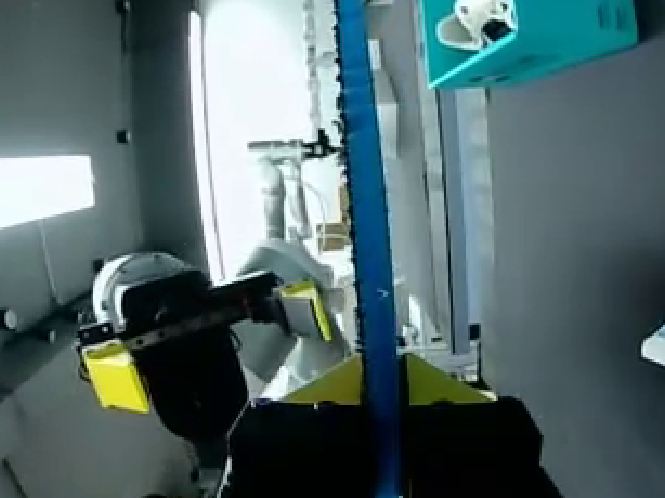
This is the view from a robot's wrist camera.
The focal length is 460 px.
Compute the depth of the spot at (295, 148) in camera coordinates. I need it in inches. 67.1
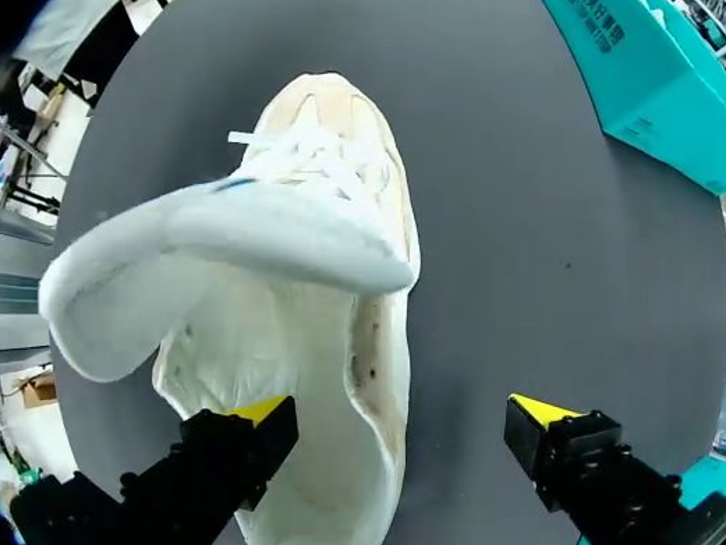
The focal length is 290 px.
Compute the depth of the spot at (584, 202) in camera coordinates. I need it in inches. 7.5
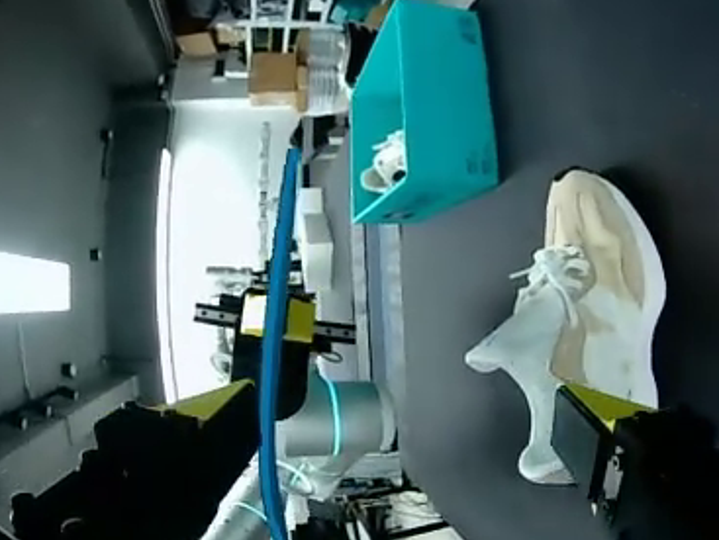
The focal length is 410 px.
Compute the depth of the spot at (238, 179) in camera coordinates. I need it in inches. 188.4
